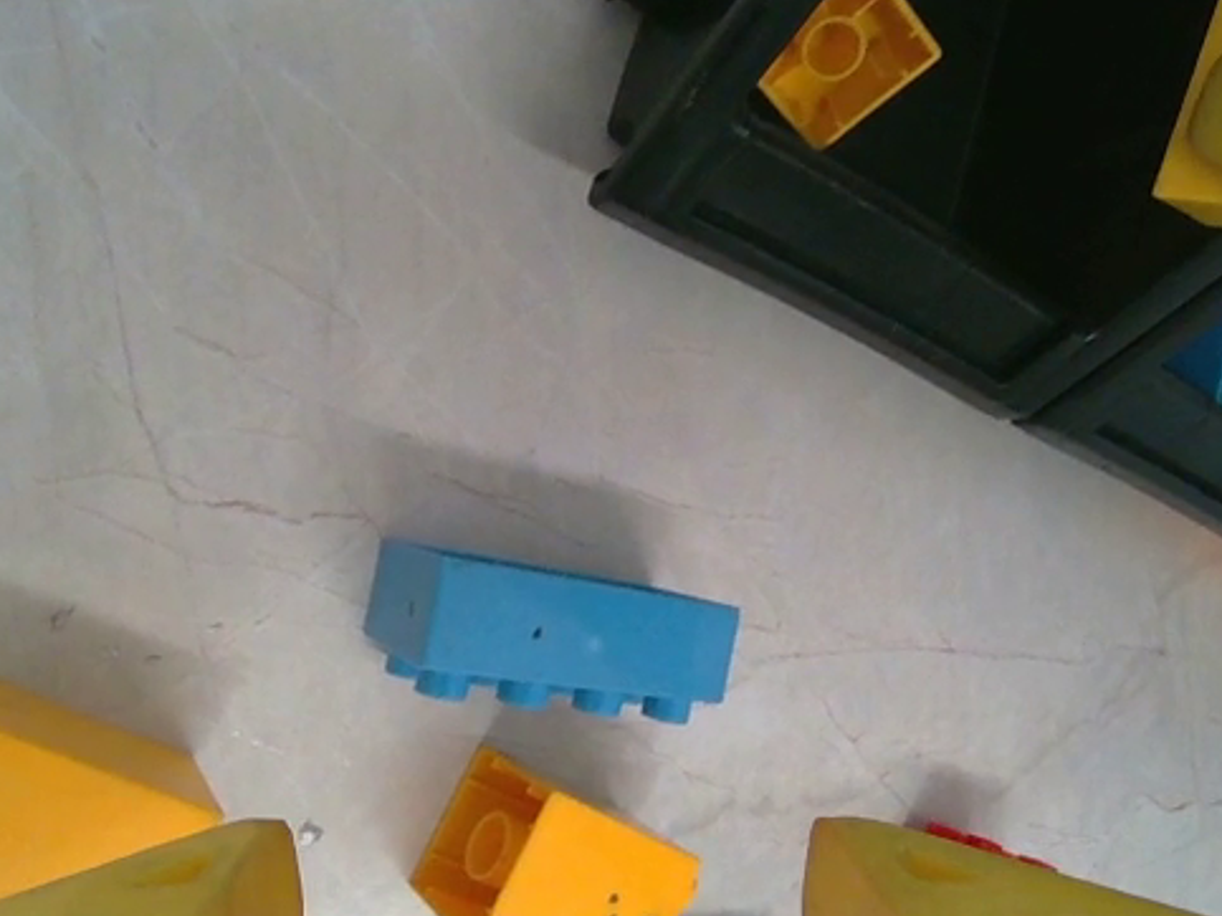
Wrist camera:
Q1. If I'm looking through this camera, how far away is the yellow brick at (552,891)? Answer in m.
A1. 0.176 m

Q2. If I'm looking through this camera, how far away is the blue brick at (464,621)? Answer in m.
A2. 0.166 m

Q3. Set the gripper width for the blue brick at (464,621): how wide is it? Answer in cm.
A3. 2.5 cm

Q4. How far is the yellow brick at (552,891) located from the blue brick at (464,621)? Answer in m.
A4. 0.053 m

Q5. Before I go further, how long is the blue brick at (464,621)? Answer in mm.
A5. 70 mm

